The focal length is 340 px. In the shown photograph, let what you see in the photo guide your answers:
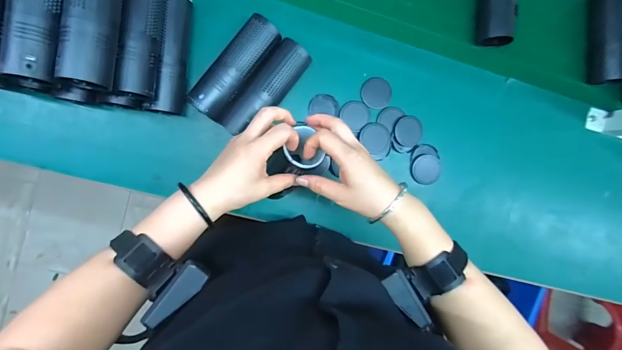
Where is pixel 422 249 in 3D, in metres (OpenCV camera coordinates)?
(0.116, 0.078, 0.351)

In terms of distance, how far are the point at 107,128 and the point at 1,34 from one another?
17.4 centimetres

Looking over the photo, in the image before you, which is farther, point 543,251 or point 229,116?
point 543,251

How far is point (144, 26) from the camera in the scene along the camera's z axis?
0.42m

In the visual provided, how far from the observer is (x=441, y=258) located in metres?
0.35

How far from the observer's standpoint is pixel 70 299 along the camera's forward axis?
0.28 metres

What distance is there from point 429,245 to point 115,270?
30.4 cm

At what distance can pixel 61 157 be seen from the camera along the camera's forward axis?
500mm

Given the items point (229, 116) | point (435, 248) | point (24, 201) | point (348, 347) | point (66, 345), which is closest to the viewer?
point (348, 347)

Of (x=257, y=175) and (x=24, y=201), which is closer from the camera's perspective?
(x=257, y=175)

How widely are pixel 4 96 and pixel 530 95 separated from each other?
0.86 metres

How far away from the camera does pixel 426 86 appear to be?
1.927ft

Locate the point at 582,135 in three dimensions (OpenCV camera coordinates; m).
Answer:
(0.506, -0.073, 0.628)

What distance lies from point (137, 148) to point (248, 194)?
0.874 ft

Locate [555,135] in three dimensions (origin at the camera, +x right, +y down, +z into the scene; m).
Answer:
(0.447, -0.073, 0.617)

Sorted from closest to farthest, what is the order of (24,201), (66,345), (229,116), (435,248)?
(66,345) → (435,248) → (229,116) → (24,201)

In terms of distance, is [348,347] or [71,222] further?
[71,222]

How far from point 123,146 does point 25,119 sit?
0.14 metres

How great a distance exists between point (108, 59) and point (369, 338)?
39.7cm

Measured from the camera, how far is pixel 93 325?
0.964 feet

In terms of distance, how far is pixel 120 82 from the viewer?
0.41 meters

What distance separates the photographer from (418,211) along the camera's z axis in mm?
362

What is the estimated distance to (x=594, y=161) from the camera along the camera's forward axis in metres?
0.62
